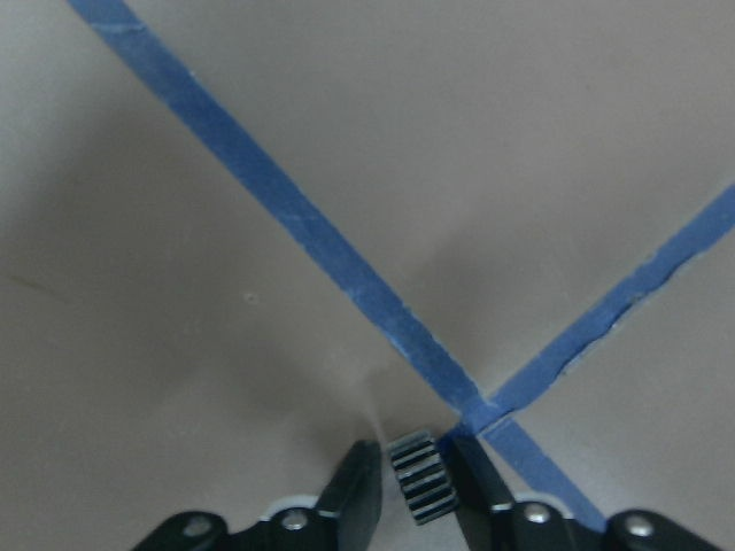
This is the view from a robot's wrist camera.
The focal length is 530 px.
### Give an estimate of the overall length of the bearing gear. Roughly is fine.
Approximately 2 cm

